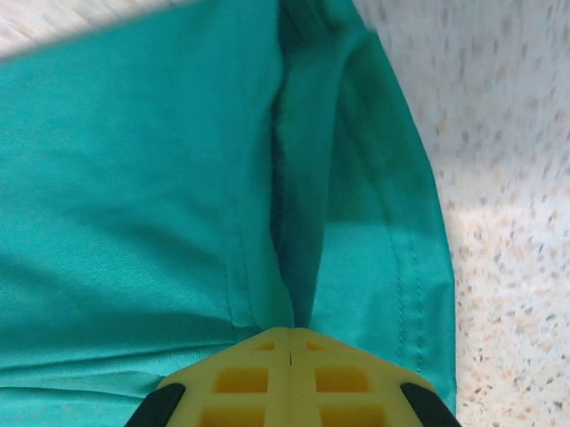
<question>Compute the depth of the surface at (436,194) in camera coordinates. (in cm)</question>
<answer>12.1 cm</answer>
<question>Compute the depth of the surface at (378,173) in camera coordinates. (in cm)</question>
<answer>12.0 cm</answer>
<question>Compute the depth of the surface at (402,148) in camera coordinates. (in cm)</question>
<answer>11.7 cm</answer>
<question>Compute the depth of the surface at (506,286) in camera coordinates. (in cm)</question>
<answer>13.3 cm</answer>
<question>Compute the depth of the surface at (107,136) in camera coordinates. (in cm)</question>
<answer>12.0 cm</answer>
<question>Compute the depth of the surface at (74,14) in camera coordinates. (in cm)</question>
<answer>11.1 cm</answer>
